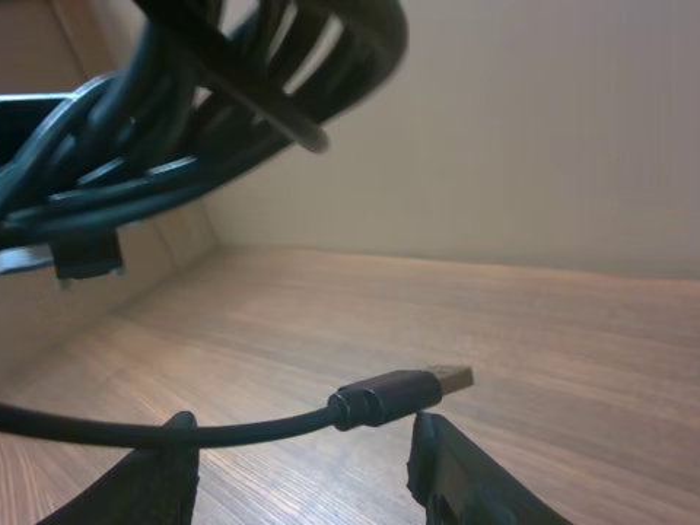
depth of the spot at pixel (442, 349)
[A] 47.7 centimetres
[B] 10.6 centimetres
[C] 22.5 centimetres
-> [A]
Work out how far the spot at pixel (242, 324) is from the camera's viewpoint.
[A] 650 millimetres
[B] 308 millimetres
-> [A]
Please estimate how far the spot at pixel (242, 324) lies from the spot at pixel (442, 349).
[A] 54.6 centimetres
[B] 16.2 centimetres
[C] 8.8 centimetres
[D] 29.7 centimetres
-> [D]
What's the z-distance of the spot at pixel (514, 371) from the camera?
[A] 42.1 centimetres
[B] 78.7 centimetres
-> [A]
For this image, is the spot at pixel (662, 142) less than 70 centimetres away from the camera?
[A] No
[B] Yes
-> [B]
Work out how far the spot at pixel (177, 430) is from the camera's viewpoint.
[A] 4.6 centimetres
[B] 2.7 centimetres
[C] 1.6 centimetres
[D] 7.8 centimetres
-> [D]
